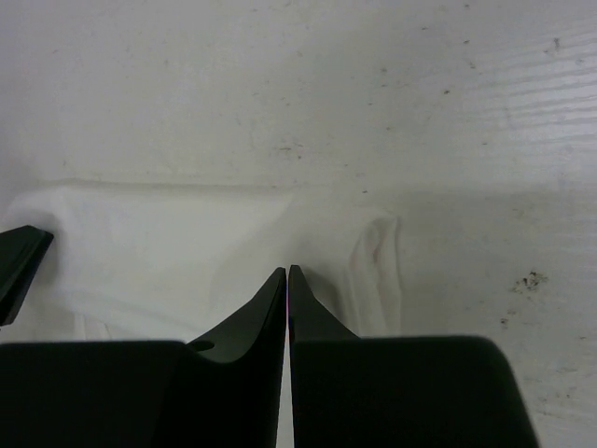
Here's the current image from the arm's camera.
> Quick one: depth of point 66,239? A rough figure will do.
31cm
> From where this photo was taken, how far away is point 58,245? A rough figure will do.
32cm
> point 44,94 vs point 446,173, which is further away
point 44,94
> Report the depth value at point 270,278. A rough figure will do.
13cm
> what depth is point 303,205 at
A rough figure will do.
18cm
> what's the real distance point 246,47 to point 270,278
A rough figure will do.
12cm
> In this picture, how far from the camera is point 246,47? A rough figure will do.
18cm
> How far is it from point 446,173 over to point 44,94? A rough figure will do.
33cm
